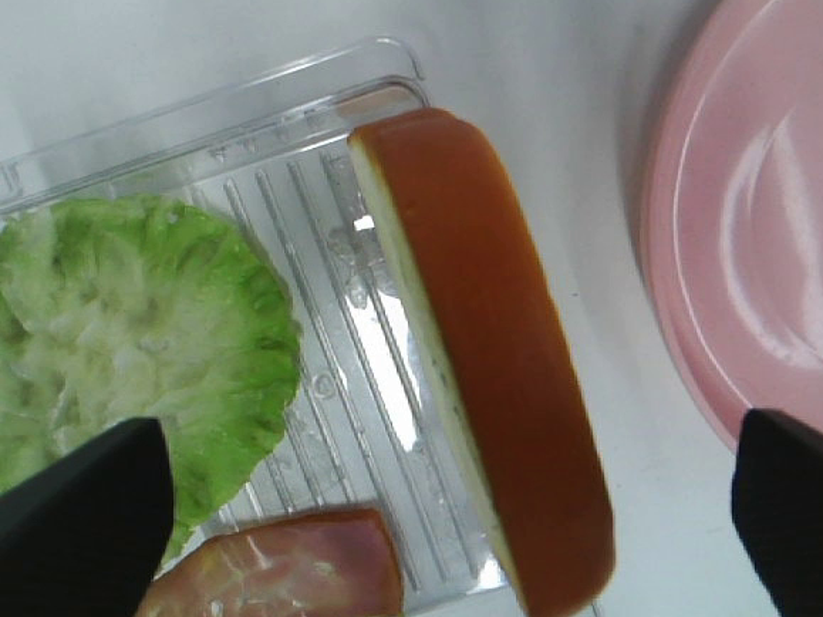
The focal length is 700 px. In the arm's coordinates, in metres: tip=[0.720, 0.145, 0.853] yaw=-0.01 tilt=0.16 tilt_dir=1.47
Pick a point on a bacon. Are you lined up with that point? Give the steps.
Bacon: pixel (257, 586)
Going straight down, the gripper lands at: (440, 299)
Gap right in the image ≈ -0.064 m
Gap up in the image ≈ -0.103 m
Image right, in the arm's axes = (cos(yaw), sin(yaw)) = (cos(-0.01), sin(-0.01)) = (1.000, -0.010)
Image up, in the arm's axes = (-sin(yaw), cos(yaw)) = (0.010, 1.000)
Move = gap right × image right + gap up × image up = -0.064 × (1.000, -0.010) + (-0.103) × (0.010, 1.000) = (-0.065, -0.102) m
Goal = tip + move = (0.720, 0.145) + (-0.065, -0.102) = (0.655, 0.043) m
Length of the move = √((-0.065)² + (-0.102)²) = 0.121 m
Lined up (within 0.02 m)? 0.121 ≥ 0.02, so no
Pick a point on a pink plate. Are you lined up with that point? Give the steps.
Pink plate: pixel (775, 242)
Going straight down, the gripper lands at: (440, 299)
Gap right in the image ≈ 0.113 m
Gap up in the image ≈ 0.022 m
Image right, in the arm's axes = (cos(yaw), sin(yaw)) = (cos(-0.01), sin(-0.01)) = (1.000, -0.010)
Image up, in the arm's axes = (-sin(yaw), cos(yaw)) = (0.010, 1.000)
Move = gap right × image right + gap up × image up = 0.113 × (1.000, -0.010) + 0.022 × (0.010, 1.000) = (0.113, 0.021) m
Goal = tip + move = (0.720, 0.145) + (0.113, 0.021) = (0.833, 0.166) m
Length of the move = √(0.113² + 0.021²) = 0.115 m
Lined up (within 0.02 m)? 0.115 ≥ 0.02, so no
